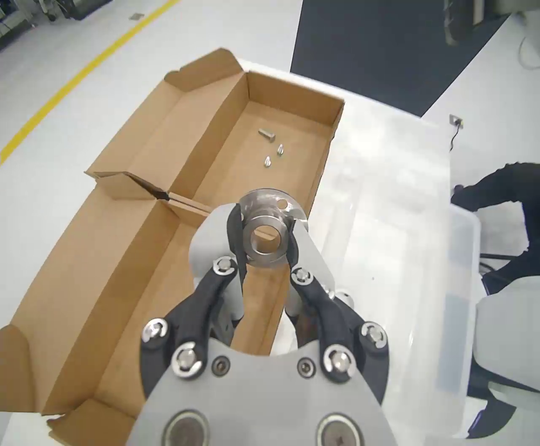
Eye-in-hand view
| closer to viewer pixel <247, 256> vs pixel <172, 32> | pixel <247, 256> |
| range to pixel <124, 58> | 149.7 centimeters |
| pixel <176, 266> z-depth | 33.2 centimeters |
